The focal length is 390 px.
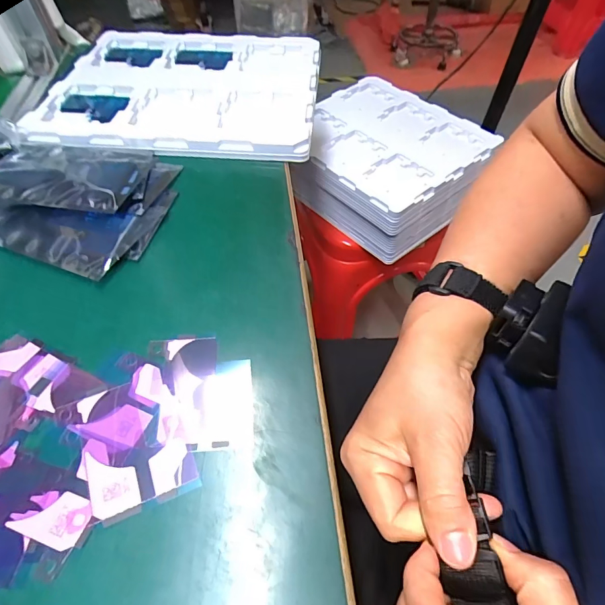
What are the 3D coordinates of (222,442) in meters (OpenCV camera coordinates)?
(-0.049, 0.087, 0.240)

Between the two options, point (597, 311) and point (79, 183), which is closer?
point (597, 311)

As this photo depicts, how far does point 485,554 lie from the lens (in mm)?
179

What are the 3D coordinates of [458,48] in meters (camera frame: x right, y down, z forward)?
(0.878, -1.433, 2.196)

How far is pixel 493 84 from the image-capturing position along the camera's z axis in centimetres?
212.4

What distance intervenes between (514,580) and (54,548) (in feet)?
0.734

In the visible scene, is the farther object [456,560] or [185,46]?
[185,46]

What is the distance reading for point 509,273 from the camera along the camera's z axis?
0.849 feet

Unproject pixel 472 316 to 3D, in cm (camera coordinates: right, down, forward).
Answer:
(10.7, 0.9, 24.6)

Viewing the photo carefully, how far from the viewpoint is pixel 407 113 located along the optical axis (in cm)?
74.8

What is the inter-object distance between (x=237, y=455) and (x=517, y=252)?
225 millimetres

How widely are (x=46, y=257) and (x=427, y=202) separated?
525 millimetres

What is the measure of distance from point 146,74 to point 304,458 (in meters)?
0.501

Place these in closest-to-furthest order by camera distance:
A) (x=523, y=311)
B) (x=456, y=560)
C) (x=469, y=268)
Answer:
(x=456, y=560), (x=523, y=311), (x=469, y=268)

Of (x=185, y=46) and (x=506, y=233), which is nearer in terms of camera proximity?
(x=506, y=233)

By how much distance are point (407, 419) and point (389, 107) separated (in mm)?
721

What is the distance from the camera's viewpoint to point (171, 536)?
21.0 cm

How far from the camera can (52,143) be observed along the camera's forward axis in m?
0.403

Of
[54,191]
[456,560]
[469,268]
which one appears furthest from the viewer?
[54,191]

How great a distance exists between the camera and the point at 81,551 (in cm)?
20.4

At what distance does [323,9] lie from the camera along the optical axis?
7.516 feet

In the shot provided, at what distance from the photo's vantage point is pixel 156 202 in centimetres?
36.4

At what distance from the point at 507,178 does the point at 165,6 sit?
2.661 meters
